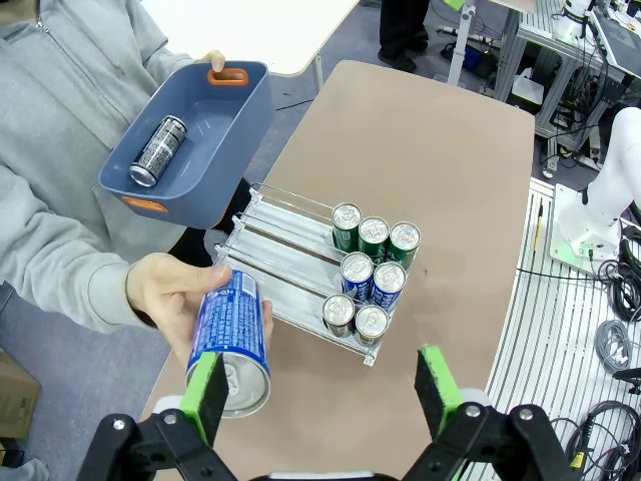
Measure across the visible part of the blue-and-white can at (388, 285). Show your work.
Actual size ≈ 4.7 cm
Endpoints: (373, 278), (401, 291)
Size in the image = √((401 - 373)² + (291 - 278)²) = 31 px
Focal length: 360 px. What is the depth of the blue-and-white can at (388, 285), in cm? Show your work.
Distance = focal length · actual size / size in the image = 360 · 4.7 / 31 = 54.6 cm
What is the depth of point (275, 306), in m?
0.691
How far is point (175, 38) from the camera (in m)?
1.164
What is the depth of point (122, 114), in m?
0.532
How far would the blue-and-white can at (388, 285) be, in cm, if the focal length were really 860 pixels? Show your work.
Distance = focal length · actual size / size in the image = 860 · 4.7 / 31 = 130.4 cm
